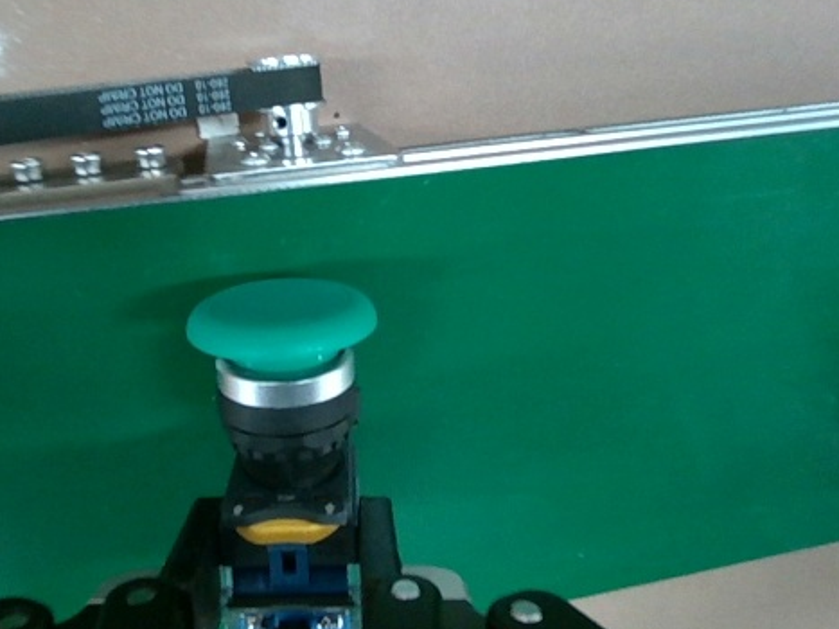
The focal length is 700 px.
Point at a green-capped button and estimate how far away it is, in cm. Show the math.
Location: (281, 327)
Edge pixels: (187, 327), (376, 327)
Span in pixels = 376 − 187 = 189 px
True span ≈ 3.9 cm
Depth = focal length × true span ÷ span in pixels = 700 × 3.9 ÷ 189 = 14.4 cm
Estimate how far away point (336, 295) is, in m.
0.16
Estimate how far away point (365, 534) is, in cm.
14.1
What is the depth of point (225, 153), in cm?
18.0
